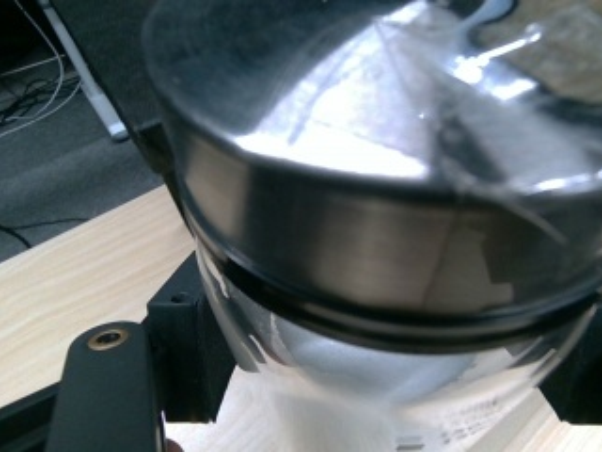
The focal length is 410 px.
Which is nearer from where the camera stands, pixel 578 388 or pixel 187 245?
pixel 578 388

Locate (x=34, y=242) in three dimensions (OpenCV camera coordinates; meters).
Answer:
(-0.855, 0.052, 1.392)

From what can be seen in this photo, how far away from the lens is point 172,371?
0.077 m

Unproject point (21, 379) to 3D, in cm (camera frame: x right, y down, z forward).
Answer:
(-20.3, 11.2, 31.6)

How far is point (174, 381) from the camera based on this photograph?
77 mm

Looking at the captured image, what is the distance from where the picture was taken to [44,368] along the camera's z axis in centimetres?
32.0

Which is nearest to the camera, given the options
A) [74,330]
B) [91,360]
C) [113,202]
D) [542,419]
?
[91,360]

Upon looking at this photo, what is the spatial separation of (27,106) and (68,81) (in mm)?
215

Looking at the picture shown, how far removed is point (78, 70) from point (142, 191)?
2.949 feet

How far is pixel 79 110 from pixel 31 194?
1.865ft

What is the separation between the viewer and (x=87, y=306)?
35.3 cm

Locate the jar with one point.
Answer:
(409,234)

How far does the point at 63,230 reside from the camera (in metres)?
1.415

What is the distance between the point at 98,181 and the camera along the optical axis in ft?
5.169

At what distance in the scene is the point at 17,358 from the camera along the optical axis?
0.328 meters

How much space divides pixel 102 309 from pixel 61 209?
132.5 centimetres

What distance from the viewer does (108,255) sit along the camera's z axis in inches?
15.33

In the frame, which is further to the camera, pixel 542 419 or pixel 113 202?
pixel 113 202
